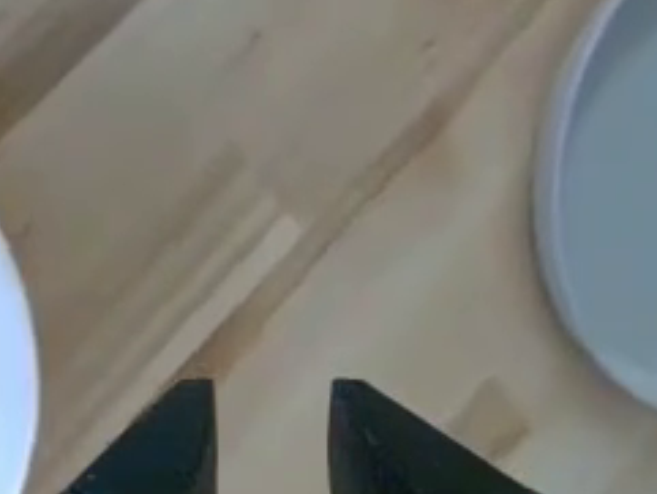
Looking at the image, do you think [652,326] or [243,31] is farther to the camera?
[652,326]

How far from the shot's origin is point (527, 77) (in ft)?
1.060

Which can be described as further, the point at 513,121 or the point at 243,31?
the point at 513,121

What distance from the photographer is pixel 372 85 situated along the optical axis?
291 mm

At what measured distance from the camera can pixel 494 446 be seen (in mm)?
339

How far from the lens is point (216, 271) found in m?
0.273

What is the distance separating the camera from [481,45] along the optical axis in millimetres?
311

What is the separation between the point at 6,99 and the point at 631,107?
0.228 metres

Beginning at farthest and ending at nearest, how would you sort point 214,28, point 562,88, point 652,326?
1. point 652,326
2. point 562,88
3. point 214,28

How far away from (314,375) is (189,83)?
10.4cm

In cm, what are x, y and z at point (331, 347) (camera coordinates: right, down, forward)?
(0.0, 3.4, 29.7)

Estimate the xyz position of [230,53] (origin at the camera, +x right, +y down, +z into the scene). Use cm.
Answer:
(-3.0, -5.8, 26.5)

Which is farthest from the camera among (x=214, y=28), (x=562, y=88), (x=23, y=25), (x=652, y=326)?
(x=652, y=326)

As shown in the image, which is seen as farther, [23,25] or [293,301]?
[293,301]

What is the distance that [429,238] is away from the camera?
31.1cm

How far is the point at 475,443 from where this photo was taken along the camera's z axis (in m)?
0.334

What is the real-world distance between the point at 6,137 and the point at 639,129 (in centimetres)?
23.3

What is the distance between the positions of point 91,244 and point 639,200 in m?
0.213

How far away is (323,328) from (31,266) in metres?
0.099

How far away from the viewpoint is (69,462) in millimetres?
257

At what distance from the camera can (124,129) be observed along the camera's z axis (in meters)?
0.252

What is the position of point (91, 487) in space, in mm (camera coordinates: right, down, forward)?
(-20, 20, 72)

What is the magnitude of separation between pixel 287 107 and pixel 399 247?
0.207 feet
